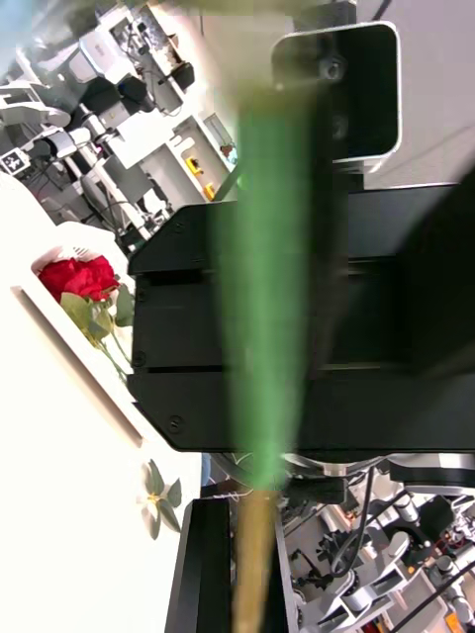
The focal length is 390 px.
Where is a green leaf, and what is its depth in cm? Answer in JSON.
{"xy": [173, 496], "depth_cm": 58.0}
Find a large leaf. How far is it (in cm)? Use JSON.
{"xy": [124, 302], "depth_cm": 76.7}
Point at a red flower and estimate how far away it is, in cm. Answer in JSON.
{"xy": [98, 278], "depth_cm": 67.8}
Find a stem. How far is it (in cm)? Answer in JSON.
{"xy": [118, 339], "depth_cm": 76.4}
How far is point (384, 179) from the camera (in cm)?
358.9
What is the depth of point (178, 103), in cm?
521.9
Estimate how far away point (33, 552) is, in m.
0.31
